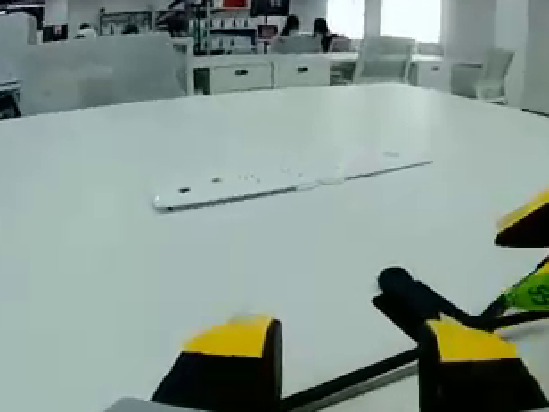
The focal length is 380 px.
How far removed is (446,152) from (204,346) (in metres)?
0.44

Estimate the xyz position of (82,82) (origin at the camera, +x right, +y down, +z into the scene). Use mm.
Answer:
(-520, -294, 865)

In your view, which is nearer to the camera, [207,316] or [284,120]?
[207,316]

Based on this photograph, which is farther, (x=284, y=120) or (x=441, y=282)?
(x=284, y=120)

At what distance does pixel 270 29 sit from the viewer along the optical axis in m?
5.12

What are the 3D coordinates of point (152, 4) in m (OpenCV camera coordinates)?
(-2.271, -3.334, 5.619)

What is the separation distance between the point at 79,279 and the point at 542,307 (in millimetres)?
258

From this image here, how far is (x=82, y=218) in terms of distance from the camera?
305 mm

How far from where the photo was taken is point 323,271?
0.23 metres

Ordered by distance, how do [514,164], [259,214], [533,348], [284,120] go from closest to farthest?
[533,348], [259,214], [514,164], [284,120]

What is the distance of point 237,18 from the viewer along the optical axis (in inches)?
210.61

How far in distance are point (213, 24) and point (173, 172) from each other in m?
5.83

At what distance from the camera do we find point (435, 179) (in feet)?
1.19

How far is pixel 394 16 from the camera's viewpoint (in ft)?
19.15

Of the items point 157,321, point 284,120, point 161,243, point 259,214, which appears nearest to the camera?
point 157,321

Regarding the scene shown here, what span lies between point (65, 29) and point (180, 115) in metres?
6.61

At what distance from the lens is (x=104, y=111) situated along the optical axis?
79.0cm

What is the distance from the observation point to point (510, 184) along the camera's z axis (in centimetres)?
33.7

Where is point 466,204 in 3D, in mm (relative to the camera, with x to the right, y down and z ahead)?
(170, 3, 307)

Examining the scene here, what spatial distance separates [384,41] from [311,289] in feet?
8.39

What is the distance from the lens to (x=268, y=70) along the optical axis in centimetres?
231.1

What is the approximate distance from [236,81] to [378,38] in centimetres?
103.6

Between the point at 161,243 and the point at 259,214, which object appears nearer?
the point at 161,243
